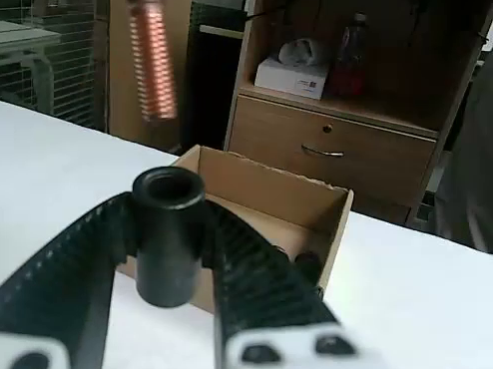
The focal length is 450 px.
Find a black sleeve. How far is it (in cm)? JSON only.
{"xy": [168, 247], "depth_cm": 12.6}
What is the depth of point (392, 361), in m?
0.30
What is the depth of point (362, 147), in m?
1.15
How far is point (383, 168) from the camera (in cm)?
114.9
